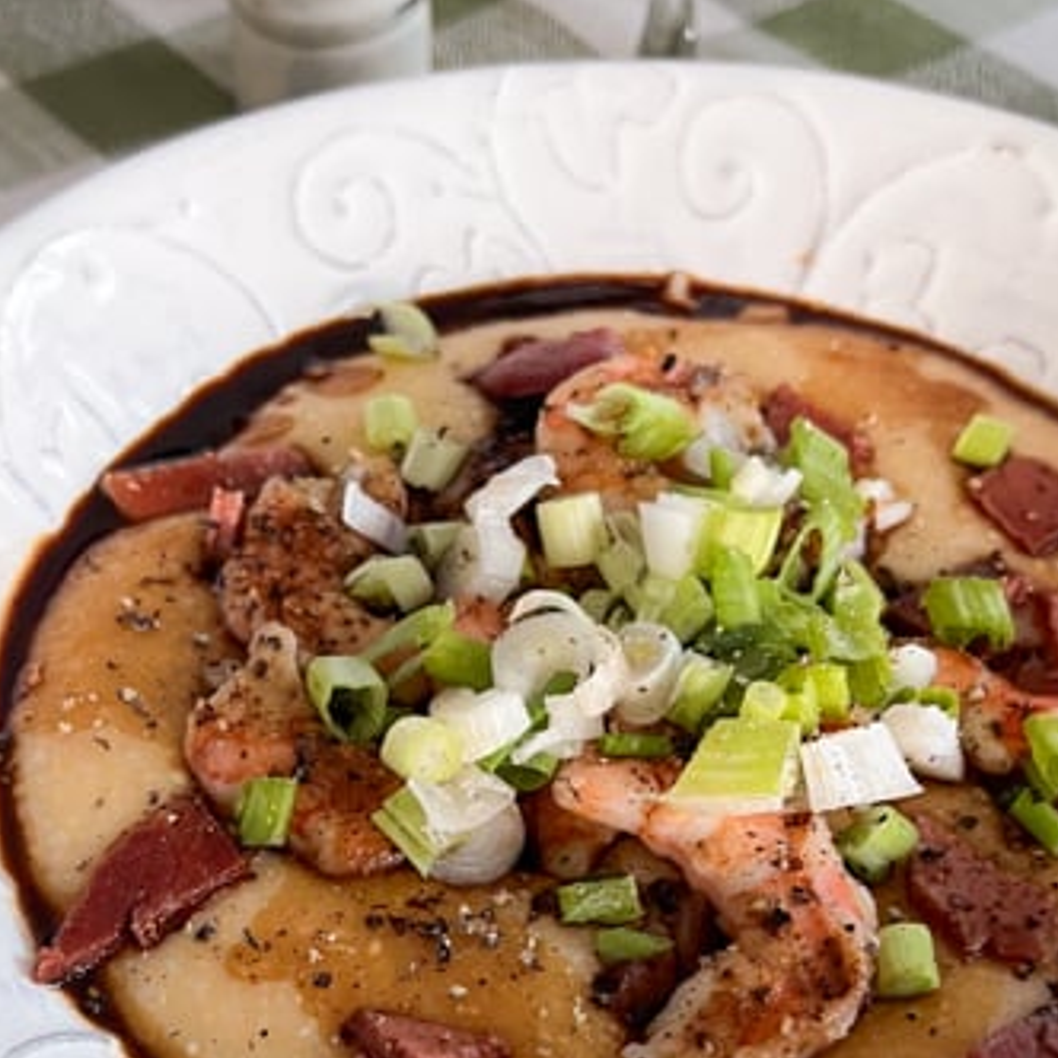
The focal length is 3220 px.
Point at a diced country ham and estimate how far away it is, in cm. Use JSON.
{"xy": [144, 887], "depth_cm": 43.1}
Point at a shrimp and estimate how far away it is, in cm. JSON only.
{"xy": [760, 922], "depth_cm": 42.1}
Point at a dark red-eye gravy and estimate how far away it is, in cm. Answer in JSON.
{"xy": [533, 967], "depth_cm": 42.9}
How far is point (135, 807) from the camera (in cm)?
44.8
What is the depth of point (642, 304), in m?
0.527
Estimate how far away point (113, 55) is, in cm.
61.7
